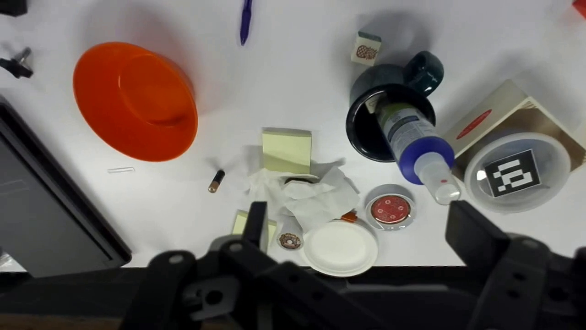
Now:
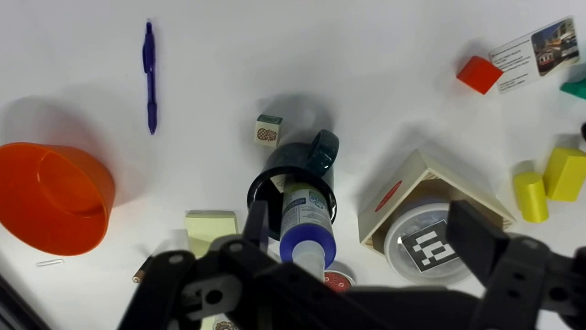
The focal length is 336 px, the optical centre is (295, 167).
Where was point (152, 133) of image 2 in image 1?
[242, 43]
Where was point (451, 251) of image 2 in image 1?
[529, 179]
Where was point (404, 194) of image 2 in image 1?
[495, 122]
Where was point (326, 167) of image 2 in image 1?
[429, 89]
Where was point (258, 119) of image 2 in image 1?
[359, 35]
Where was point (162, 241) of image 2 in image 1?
[235, 156]
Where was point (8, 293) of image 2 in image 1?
[80, 195]
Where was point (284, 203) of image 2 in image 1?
[388, 121]
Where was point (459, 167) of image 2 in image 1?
[546, 101]
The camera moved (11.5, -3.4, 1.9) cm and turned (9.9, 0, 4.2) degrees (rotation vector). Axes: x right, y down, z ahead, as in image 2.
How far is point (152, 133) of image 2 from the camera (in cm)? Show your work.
Match in image 1: (242, 43)
Lens distortion: small
With the camera's turn undone = (242, 43) rotated by (-9.9, 0, -4.2) degrees = (238, 109)
Disparity in x = 238 - 152 = 86 px
Pixels from centre = 238 - 295 = -57 px
Depth = (focal length · move right - pixels from centre · move ahead) / disparity = (336 · 11.5 - (-57) · 1.9) / 86 = (3864 - (-108.3)) / 86 = 3972.3 / 86 = 46.2 cm
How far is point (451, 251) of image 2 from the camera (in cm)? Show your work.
Match in image 1: (529, 179)
Lens distortion: small
With the camera's turn undone = (529, 179) rotated by (-9.9, 0, -4.2) degrees = (535, 220)
Disparity in x = 535 - 451 = 84 px
Pixels from centre = 535 - 295 = 240 px
Depth = (focal length · move right - pixels from centre · move ahead) / disparity = (336 · 11.5 - 240 · 1.9) / 84 = (3864 - 456) / 84 = 3408 / 84 = 40.6 cm
